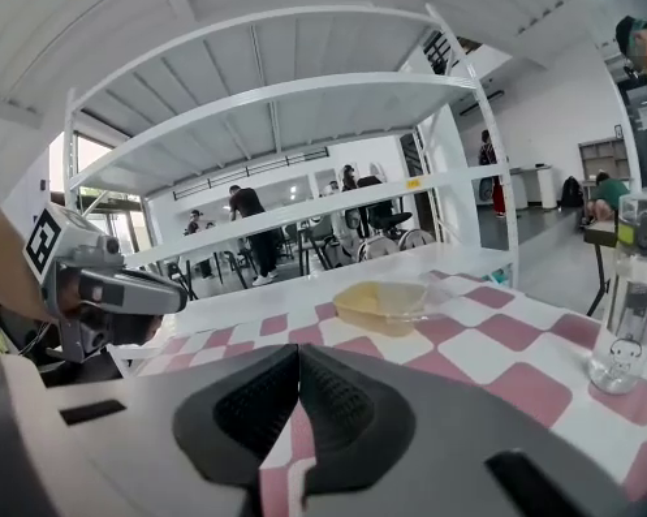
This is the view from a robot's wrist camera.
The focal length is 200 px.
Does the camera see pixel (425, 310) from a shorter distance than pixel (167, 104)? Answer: yes
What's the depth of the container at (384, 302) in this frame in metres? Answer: around 0.343 m
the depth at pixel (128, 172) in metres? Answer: around 0.603 m
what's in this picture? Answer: a gripper's-eye view of a table with a checkered cloth, a shallow yellowish container and a clear bottle, with a white metal shelf frame and several people in a bright room behind it.
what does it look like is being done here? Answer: someone seems to be using hand-held grippers at a table, though the exact task isn't clear
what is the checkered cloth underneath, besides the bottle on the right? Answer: a shallow yellowish see-through container
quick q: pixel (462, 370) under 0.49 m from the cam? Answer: yes
